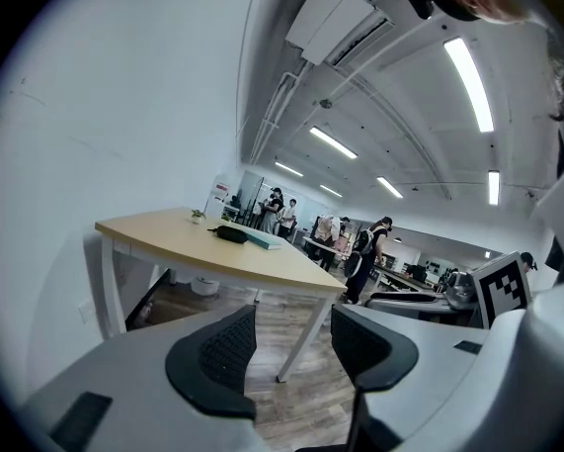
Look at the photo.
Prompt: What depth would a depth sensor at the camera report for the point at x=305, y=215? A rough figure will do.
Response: 5.4 metres or so.

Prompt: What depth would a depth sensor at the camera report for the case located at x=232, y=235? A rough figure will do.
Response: 0.7 metres or so.

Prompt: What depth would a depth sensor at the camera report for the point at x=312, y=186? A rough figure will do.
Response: 5.6 metres or so.

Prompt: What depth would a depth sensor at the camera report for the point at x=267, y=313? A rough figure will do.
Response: 1.4 metres or so.

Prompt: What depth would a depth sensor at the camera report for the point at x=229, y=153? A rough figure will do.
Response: 2.9 metres or so.

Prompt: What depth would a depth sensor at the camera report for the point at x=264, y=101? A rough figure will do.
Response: 2.8 metres or so.

